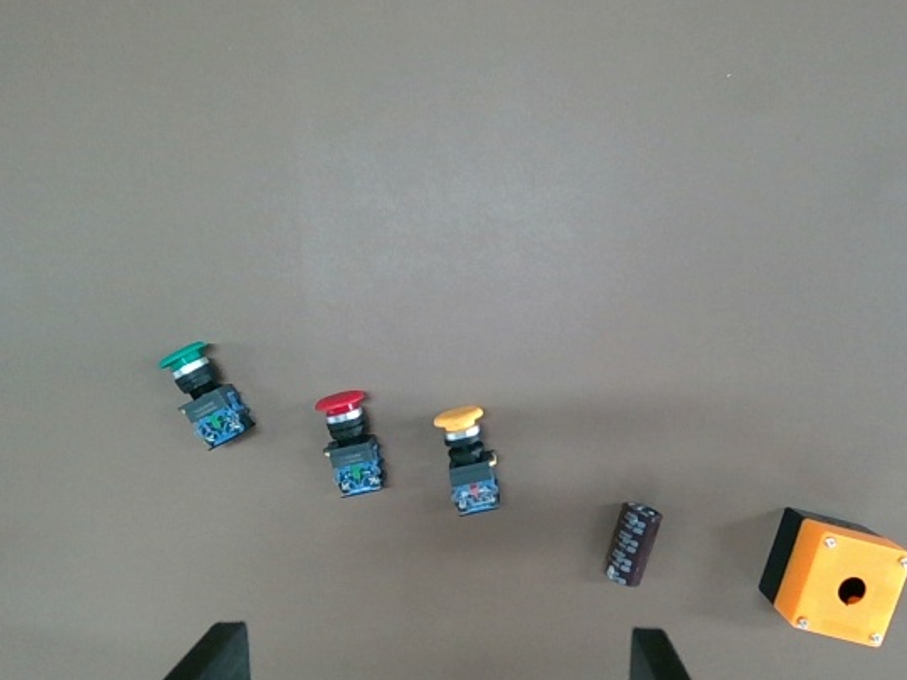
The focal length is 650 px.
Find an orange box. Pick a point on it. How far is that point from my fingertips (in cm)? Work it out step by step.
Where the fingertips would meet: at (445, 643), depth ≈ 16.4 cm
Orange box: at (840, 579), depth ≈ 48.1 cm
Forward = object depth − fingertip depth = 48.1 − 16.4 = 31.7 cm
Right of the fingertips ≈ 27.2 cm
Down from the fingertips ≈ 6.9 cm
Straight-line distance = √(forward² + right² + down²) = √(31.7² + 27.2² + 6.9²) = 42.3 cm
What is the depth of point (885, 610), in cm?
48.3
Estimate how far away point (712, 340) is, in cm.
51.4
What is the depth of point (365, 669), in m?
0.560
